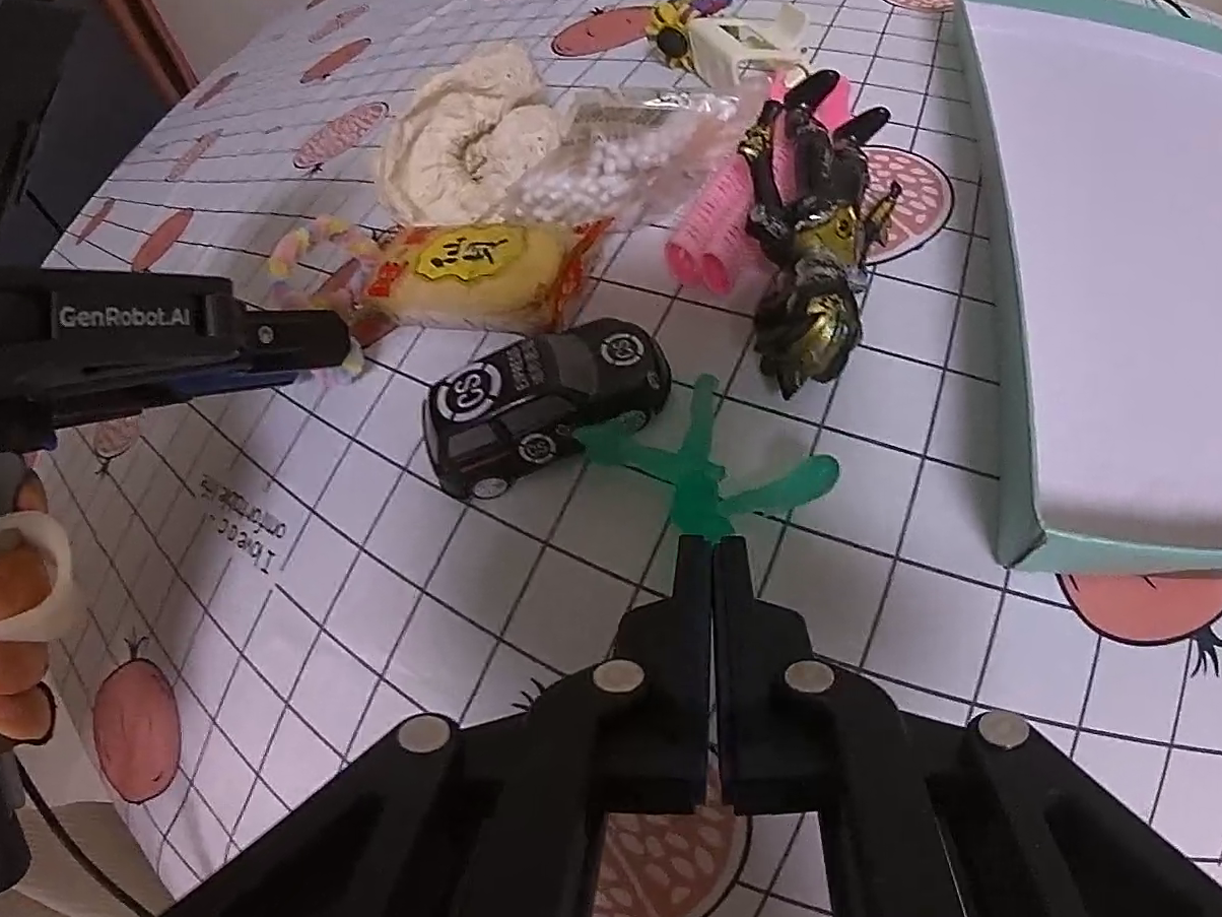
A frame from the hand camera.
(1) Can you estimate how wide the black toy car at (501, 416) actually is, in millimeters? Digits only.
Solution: 33
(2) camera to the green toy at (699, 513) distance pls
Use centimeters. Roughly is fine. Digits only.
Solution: 16
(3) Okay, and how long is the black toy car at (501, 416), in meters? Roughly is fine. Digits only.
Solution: 0.07
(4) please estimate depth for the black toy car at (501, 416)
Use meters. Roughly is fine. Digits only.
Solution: 0.16
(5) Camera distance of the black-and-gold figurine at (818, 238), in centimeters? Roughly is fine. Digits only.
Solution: 17
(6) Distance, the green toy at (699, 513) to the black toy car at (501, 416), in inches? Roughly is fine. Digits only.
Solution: 2
